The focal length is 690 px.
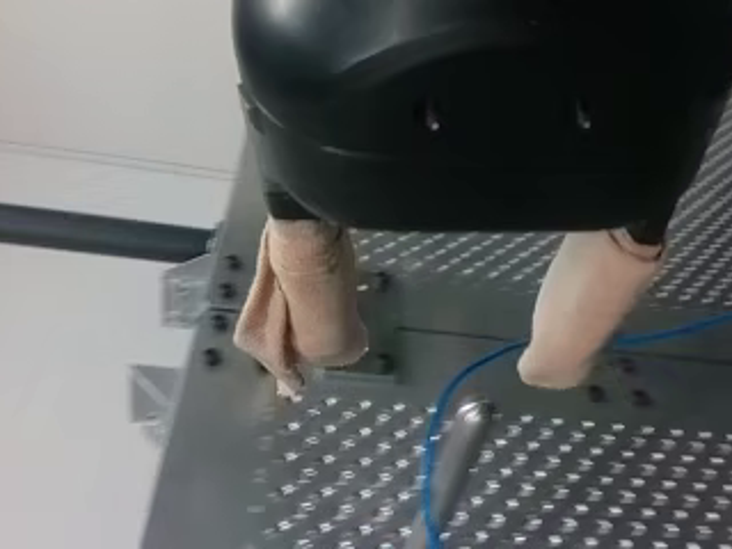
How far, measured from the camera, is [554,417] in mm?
421

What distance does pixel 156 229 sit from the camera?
54.3 centimetres

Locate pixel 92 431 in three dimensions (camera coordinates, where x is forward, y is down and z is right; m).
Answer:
(1.199, 0.264, -0.459)

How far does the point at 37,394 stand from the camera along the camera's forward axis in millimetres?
1235

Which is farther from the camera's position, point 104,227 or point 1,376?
point 1,376

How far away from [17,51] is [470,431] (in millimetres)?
1602

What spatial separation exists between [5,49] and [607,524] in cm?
157.2

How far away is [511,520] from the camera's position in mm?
360

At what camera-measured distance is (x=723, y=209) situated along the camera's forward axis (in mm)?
666

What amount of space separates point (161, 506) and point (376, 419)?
124mm

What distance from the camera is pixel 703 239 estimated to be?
616 mm

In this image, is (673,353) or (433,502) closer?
(433,502)

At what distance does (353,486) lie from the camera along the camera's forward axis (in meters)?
0.36

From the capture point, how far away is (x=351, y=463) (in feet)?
1.22

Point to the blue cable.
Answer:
(438, 417)

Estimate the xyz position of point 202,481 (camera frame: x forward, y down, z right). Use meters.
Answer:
(0.351, 0.104, -0.082)

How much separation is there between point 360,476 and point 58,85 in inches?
57.75

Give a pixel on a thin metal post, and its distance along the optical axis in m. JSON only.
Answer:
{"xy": [456, 440], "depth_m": 0.212}

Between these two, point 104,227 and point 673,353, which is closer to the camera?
point 673,353
